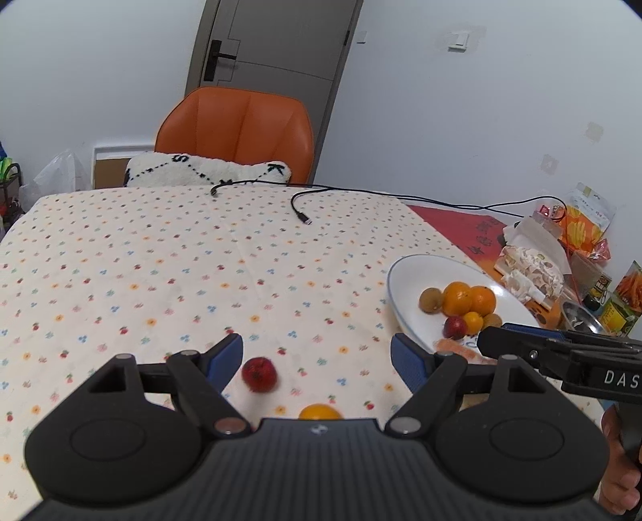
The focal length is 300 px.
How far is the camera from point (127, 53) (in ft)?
3.180

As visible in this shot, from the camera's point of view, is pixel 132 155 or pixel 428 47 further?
pixel 132 155

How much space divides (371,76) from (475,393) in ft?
5.434

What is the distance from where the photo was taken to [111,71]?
3.220ft

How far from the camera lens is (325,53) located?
4.699 ft

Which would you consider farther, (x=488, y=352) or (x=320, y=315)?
(x=320, y=315)

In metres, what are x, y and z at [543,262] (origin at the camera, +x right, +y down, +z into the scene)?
(0.392, -0.010, 0.415)

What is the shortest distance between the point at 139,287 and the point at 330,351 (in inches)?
7.19

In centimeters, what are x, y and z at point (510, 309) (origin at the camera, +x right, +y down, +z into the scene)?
(24.1, 5.2, 31.8)

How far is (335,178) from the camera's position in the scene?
170.0 cm

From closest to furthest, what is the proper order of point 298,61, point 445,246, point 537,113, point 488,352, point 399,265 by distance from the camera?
1. point 488,352
2. point 399,265
3. point 445,246
4. point 537,113
5. point 298,61

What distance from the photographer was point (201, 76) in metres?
1.235

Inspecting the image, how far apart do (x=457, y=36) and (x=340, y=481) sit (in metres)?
1.382

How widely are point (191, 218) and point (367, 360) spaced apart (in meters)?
0.282

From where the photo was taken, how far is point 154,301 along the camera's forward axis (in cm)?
23.3

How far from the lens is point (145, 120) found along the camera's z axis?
1244 millimetres

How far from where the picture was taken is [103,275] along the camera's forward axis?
23.6cm

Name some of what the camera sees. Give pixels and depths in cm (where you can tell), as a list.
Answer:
- orange chair (236, 132): 82.9 cm
- metal bowl (580, 317)
- small orange (319, 412): 17.0 cm
- red fruit (259, 374): 18.7 cm
- white cushion (209, 170): 74.4 cm
- white plate (405, 276): 31.4 cm
